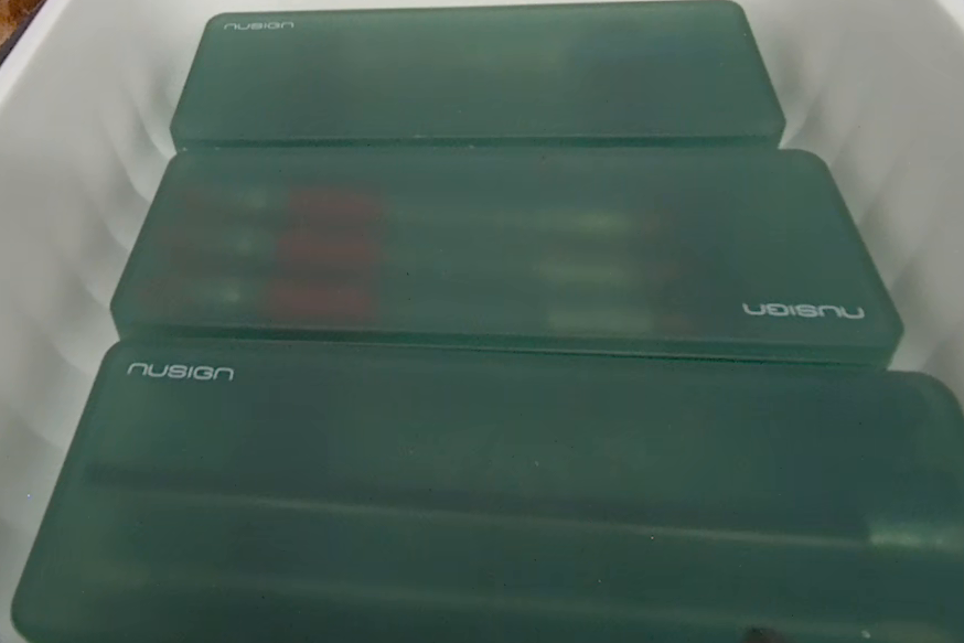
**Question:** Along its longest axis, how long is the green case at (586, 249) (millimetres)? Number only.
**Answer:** 193

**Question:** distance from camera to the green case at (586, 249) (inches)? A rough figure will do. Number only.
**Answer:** 8

